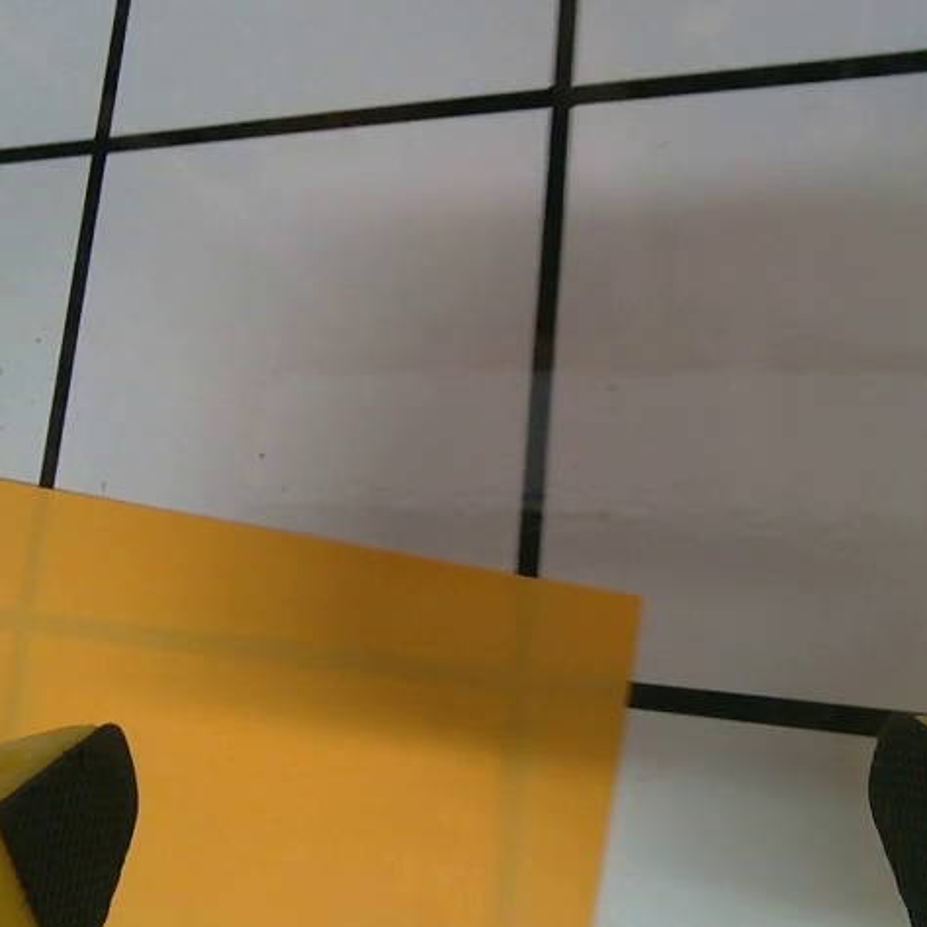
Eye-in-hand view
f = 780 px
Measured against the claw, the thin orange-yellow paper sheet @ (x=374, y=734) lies left.
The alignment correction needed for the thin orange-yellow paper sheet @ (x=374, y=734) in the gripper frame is 20 millimeters to the left and 22 millimeters down.
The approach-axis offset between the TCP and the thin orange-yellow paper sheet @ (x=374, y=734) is 26 millimeters.
